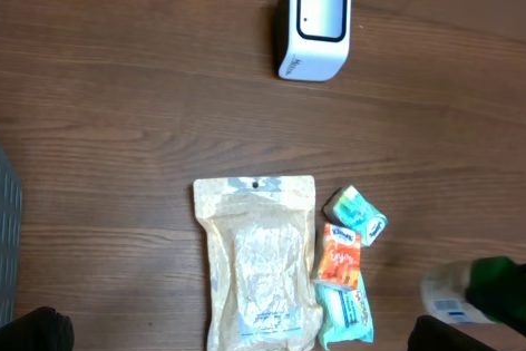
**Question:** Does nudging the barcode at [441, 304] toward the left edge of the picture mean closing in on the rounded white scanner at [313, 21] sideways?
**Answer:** Yes.

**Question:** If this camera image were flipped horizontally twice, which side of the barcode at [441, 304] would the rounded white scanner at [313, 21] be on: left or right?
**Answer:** Left.

